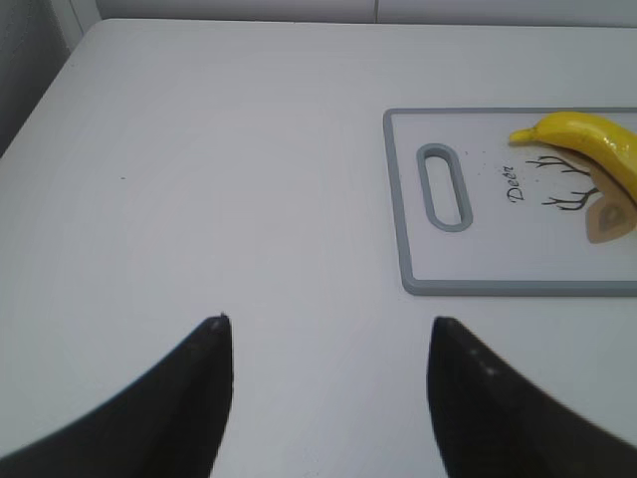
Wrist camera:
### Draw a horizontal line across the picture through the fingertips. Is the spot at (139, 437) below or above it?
below

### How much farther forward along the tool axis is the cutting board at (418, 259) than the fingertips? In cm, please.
26.7 centimetres

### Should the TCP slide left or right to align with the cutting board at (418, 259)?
right

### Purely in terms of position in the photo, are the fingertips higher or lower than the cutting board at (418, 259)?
lower

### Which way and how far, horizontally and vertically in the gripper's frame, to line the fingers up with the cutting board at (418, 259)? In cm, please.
7.7 centimetres right, then 9.6 centimetres down

